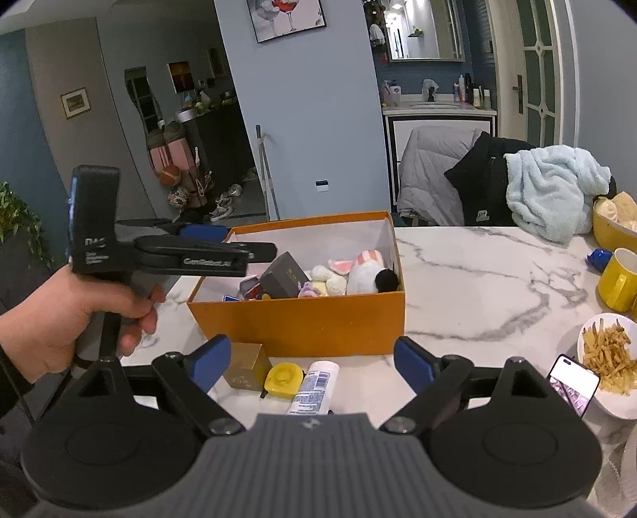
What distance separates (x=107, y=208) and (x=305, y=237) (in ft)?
1.35

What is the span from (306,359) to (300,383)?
0.178 ft

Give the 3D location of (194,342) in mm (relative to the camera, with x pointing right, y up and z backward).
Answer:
(-211, -121, -463)

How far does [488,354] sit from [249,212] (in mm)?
2510

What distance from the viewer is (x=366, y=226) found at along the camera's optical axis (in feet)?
1.67

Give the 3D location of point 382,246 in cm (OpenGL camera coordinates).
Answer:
(11.5, 4.6, -52.3)

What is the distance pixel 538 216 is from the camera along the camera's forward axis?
542mm

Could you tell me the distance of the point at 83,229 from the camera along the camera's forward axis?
5.75 inches

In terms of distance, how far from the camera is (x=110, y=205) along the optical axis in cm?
15.8

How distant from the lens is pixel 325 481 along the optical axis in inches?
1.62

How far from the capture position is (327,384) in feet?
1.13

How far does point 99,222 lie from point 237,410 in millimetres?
298

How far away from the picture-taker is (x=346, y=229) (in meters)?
0.52

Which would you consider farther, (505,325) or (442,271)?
(442,271)

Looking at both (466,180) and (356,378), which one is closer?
(356,378)

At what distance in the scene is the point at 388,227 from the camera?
49.1cm

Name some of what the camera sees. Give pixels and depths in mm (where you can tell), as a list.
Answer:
- white plush toy (364, 273): 420 mm
- yellow lid (284, 379): 359 mm
- gold box (246, 367): 345 mm
- phone (573, 385)
- white tube (315, 385): 341 mm
- yellow mug (619, 285)

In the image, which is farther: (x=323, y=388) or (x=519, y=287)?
(x=519, y=287)
